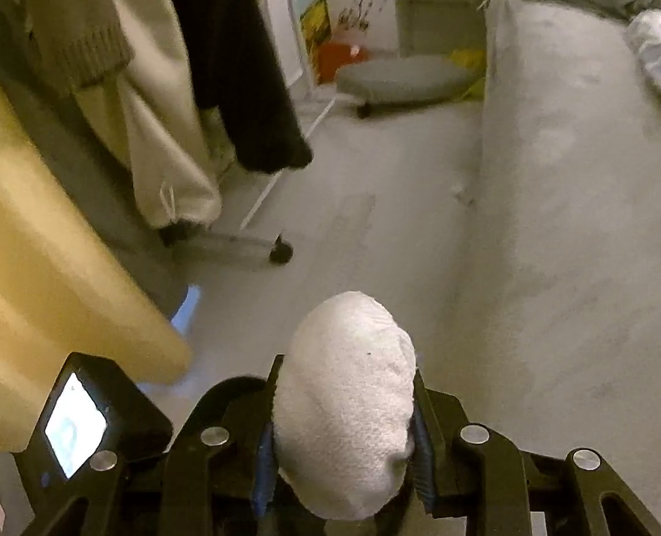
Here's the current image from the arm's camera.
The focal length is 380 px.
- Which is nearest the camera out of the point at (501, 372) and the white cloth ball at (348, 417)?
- The white cloth ball at (348, 417).
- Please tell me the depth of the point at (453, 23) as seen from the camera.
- Around 1315 millimeters.
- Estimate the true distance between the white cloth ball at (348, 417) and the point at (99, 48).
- Around 375 millimeters.
